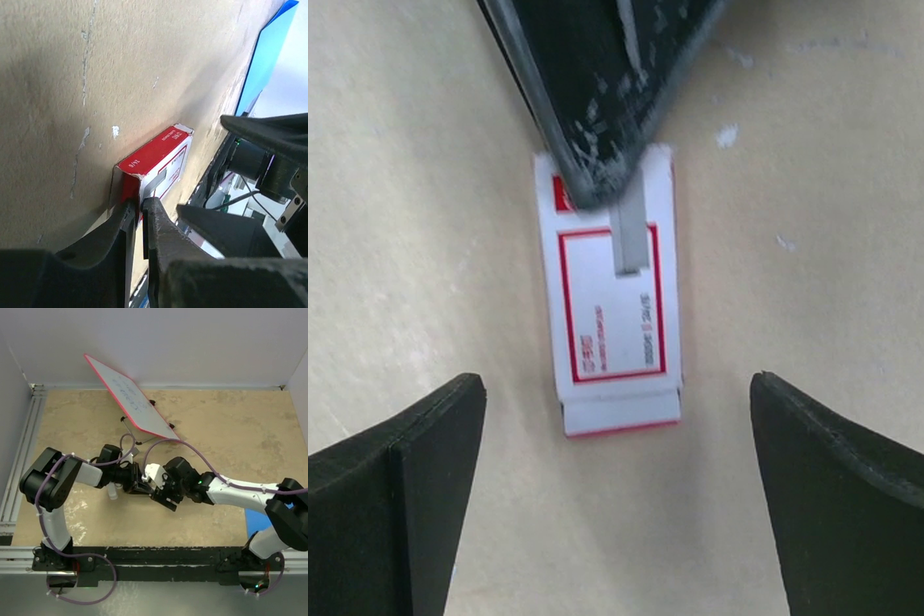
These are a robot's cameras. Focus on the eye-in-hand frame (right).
Prompt: I want to know the distance between the gripper fingertips and the thin grey strip at (x=629, y=239). I need it in inches. Format: JSON
Response: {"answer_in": 1.5}

